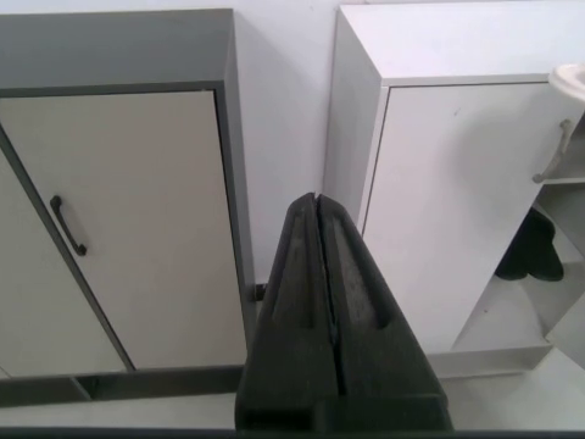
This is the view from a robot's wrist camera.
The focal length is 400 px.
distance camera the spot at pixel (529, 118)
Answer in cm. 46.1 centimetres
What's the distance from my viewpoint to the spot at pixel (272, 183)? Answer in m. 0.809 metres
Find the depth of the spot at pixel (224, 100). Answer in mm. 417 millimetres
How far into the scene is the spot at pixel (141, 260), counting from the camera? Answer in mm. 562 millimetres
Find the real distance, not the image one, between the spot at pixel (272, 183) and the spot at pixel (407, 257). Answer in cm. 32.4 centimetres
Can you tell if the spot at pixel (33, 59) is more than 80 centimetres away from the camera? No
